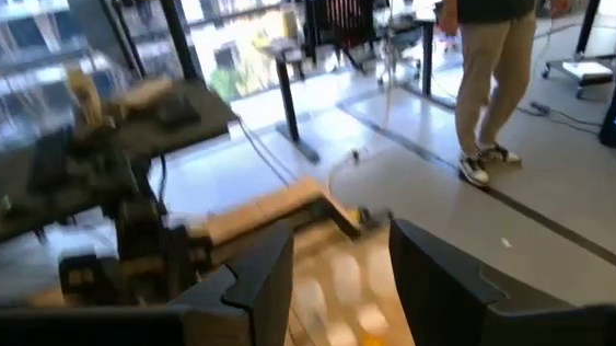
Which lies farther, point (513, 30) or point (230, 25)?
point (230, 25)

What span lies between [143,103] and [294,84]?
120.82 inches

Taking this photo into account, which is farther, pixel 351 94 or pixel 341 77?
pixel 341 77

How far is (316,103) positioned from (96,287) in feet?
10.573

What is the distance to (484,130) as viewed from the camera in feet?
7.167

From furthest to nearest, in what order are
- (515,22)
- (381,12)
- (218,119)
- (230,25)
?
(230,25) > (381,12) > (515,22) > (218,119)

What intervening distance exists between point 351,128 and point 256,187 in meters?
1.011

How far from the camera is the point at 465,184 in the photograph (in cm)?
217.4

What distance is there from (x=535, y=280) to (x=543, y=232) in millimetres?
338

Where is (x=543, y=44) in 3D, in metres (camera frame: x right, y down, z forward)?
(2.540, -1.388, 3.741)

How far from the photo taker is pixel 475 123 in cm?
207.5

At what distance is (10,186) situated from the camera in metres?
1.011

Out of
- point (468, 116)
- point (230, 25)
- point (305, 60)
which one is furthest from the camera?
point (230, 25)

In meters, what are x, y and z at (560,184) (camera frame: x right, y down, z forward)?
(1.490, 0.068, 2.046)

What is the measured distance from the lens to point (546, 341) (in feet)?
0.149

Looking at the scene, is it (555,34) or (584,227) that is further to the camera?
(555,34)

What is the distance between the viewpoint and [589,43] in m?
3.247

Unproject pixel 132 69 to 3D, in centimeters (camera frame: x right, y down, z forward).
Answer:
(-45.8, -27.1, 92.7)

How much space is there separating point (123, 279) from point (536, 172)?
2.393m

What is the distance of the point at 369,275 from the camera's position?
0.477 m

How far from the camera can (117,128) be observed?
41.12 inches

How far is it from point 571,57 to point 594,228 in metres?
2.261

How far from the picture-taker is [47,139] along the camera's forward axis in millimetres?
1194
